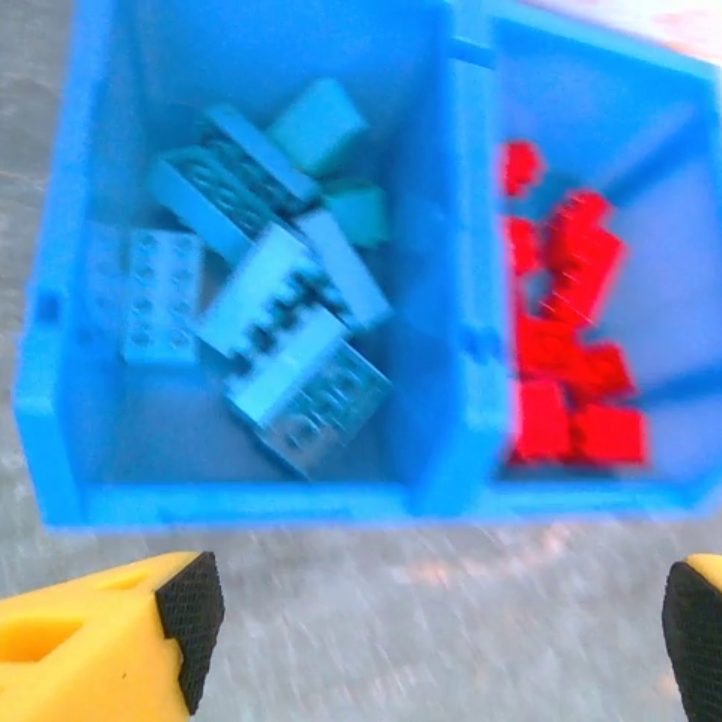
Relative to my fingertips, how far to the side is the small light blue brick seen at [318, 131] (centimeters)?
6.7 cm left
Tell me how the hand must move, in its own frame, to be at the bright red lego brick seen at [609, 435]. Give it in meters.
0.093 m right, 0.109 m down, 0.213 m forward
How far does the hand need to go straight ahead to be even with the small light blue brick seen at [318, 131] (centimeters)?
~25.7 cm
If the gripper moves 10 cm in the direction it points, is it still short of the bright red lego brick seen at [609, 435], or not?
Yes
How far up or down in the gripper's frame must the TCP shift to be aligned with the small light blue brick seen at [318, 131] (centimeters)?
4.7 cm up
